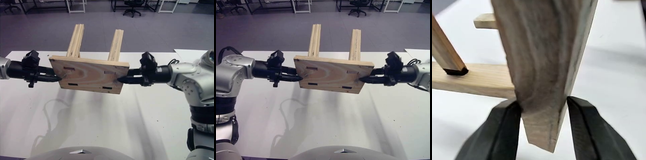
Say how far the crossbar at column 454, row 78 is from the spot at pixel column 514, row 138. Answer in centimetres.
My estimate is 8.6cm.
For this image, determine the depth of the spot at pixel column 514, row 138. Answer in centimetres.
About 7.8cm from the camera.
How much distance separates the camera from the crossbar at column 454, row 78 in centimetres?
That's 12.7cm.
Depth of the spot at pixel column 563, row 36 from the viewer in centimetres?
It's 5.9cm away.
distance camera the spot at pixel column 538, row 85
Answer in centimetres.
That's 7.7cm.
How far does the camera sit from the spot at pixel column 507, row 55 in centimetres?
That's 7.1cm.
